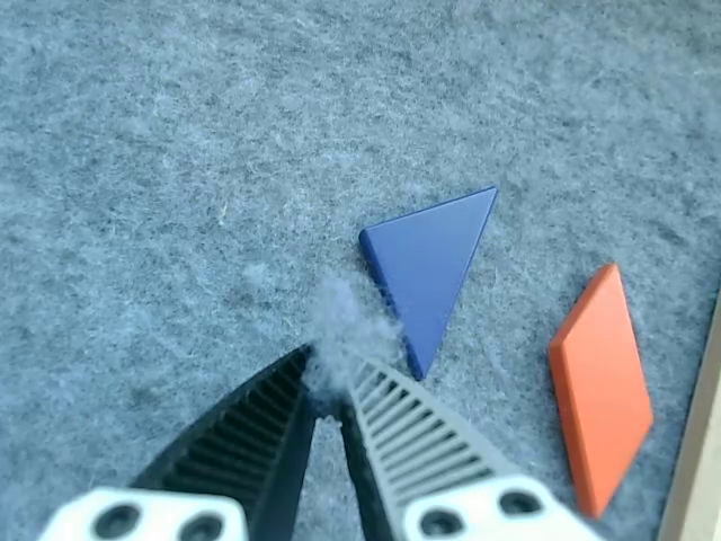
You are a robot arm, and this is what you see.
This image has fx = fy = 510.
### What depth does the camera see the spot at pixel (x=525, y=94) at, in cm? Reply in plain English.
The spot at pixel (x=525, y=94) is at a depth of 17.4 cm.

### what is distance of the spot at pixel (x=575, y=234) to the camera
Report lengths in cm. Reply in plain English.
The camera is separated from the spot at pixel (x=575, y=234) by 16.3 cm.

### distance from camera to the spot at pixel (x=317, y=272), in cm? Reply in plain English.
The spot at pixel (x=317, y=272) lies at roughly 14.8 cm from the camera.

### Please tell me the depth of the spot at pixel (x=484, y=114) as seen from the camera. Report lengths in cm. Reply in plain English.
Along the camera's viewing axis, the spot at pixel (x=484, y=114) is 16.9 cm out.

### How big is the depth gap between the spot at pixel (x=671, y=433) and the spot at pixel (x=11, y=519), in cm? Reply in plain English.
The spot at pixel (x=671, y=433) is farther from the camera than the spot at pixel (x=11, y=519) by 2.8 cm.

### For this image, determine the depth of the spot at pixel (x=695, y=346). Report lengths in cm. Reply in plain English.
The z-distance from the camera to the spot at pixel (x=695, y=346) is 16.0 cm.

